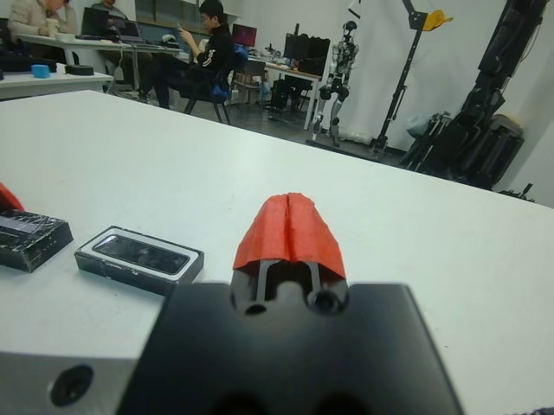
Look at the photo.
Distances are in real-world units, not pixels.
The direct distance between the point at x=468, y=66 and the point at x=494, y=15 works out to 0.47 m.
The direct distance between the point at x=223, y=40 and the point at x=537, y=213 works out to 2.61 m.
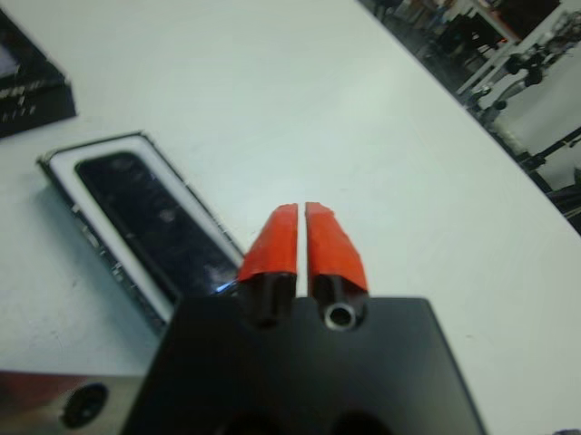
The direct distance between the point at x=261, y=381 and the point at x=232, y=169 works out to 0.16 m.
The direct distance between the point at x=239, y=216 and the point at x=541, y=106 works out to 3.53 m.
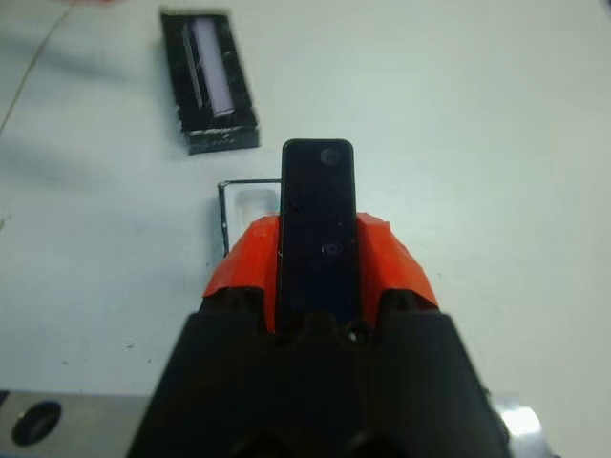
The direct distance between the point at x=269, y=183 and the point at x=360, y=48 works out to 0.19 m.
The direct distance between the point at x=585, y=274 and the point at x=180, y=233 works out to 0.36 m.
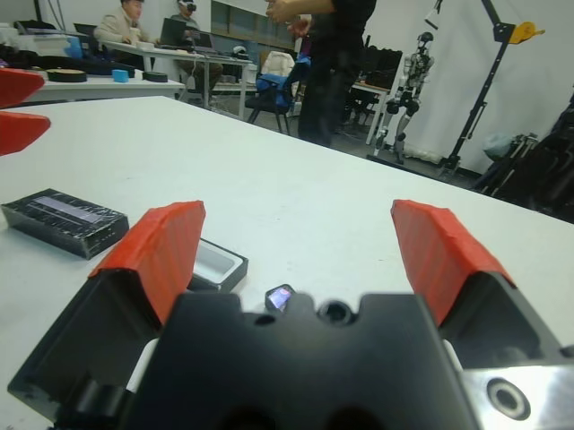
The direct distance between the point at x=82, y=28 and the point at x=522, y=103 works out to 4.33 m.
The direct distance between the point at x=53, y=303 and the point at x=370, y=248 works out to 0.33 m.
